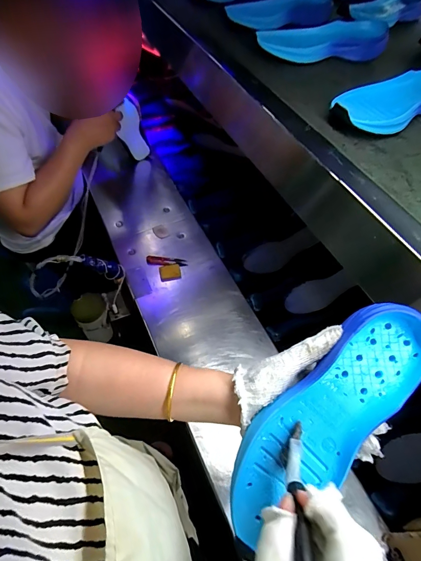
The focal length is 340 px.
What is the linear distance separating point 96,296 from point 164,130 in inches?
31.36

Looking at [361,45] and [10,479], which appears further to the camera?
[361,45]

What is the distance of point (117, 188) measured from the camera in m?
1.046

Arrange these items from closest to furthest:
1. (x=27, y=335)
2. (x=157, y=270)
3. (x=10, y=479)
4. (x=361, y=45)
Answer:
(x=10, y=479)
(x=27, y=335)
(x=361, y=45)
(x=157, y=270)

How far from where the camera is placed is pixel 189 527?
0.408 metres

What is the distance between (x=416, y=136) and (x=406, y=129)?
0.018 metres

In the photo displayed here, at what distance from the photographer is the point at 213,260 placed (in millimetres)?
889

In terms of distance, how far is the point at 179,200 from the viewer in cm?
101.1

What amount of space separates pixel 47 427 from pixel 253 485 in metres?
0.197

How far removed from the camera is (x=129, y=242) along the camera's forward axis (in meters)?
0.912

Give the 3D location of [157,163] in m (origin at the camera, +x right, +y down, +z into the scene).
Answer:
(-0.178, -0.391, 1.130)

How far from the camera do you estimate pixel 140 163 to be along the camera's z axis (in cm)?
111.0

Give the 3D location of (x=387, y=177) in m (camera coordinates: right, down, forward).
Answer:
(0.226, -0.131, 0.432)

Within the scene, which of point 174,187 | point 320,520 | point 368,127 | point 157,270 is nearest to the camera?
point 320,520

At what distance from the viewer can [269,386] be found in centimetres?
32.6

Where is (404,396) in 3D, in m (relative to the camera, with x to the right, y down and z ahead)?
(0.179, 0.107, 0.312)

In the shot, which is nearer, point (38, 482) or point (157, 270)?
point (38, 482)

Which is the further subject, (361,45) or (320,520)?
(361,45)

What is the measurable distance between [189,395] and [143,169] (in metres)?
0.910

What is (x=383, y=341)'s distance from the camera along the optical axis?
331 millimetres

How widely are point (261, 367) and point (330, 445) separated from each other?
0.097m

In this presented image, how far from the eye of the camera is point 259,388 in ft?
1.070

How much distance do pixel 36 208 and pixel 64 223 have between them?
0.882 ft
